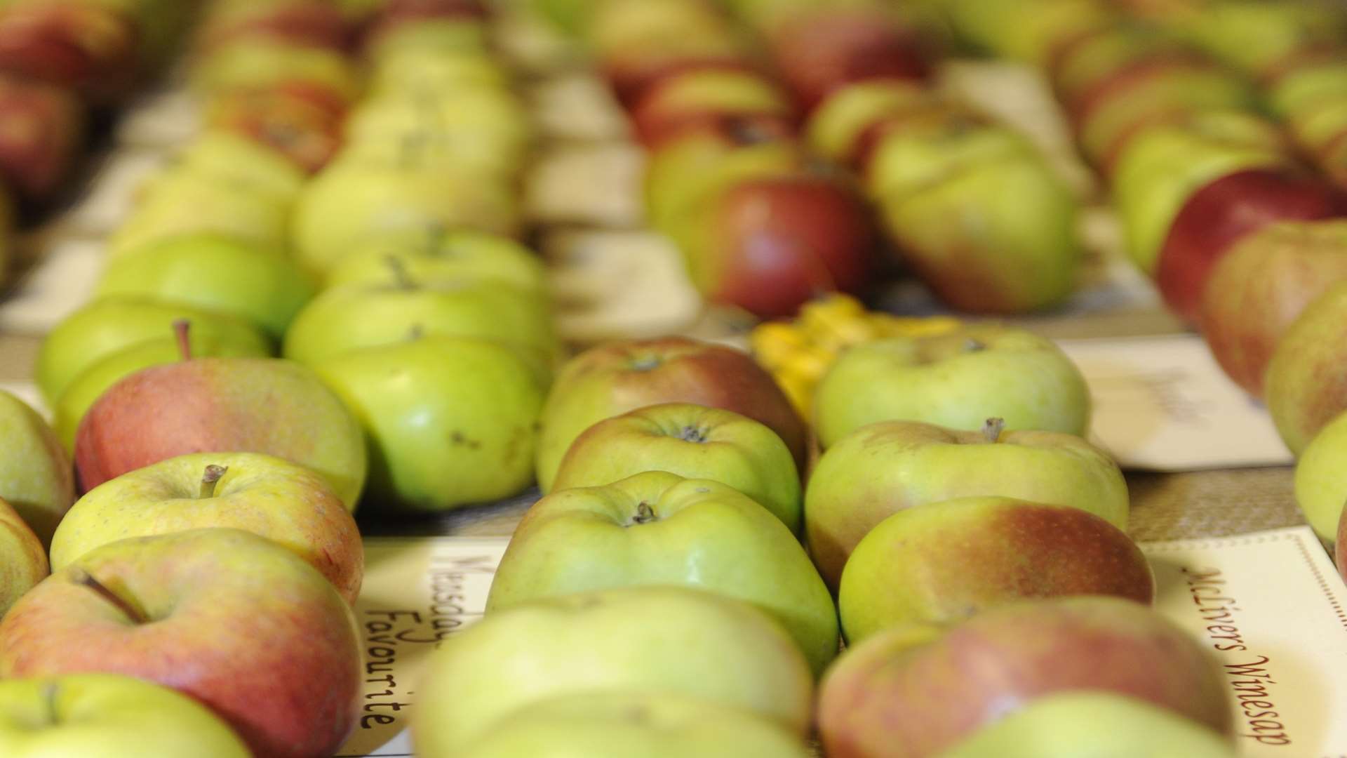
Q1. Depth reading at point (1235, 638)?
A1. 49.7 cm from the camera.

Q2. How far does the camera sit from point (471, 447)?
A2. Point (471, 447) sits about 58.4 cm away.

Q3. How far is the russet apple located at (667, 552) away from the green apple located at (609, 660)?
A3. They're about 5.3 cm apart.

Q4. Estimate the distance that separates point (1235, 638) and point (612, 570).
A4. ~16.0 cm

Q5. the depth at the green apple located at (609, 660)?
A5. Approximately 38.1 cm.

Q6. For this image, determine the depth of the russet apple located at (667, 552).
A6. Estimated at 43.1 cm.

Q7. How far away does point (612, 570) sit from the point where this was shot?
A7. 43.0 cm.

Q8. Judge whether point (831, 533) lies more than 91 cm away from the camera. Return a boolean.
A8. False

